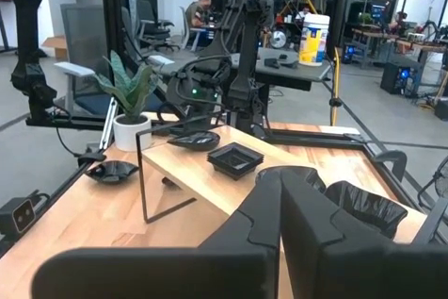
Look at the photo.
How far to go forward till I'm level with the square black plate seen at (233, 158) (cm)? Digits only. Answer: 32.2
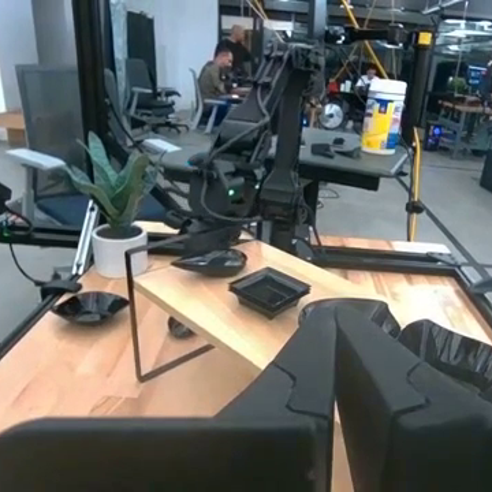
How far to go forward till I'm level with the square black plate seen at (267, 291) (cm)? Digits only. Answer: 31.6
